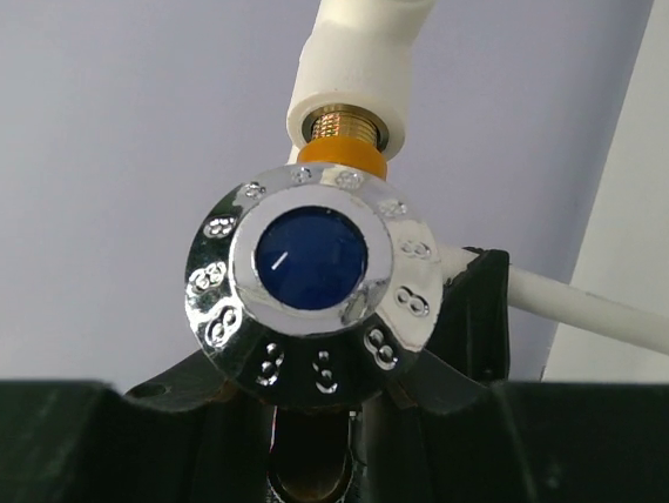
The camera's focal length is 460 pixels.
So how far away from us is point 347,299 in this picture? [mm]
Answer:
81
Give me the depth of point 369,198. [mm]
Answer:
90
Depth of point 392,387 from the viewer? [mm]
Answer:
79
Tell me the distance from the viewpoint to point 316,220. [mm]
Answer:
87
